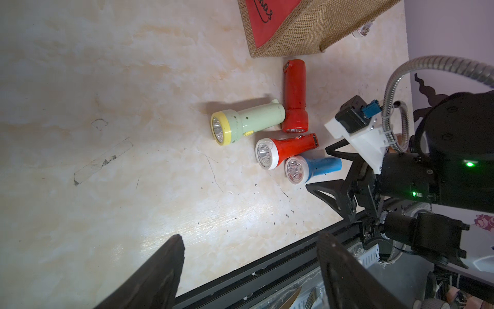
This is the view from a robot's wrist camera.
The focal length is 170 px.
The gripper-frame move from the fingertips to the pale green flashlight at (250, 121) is 0.3cm right, 0.7cm up and 17.7cm forward.
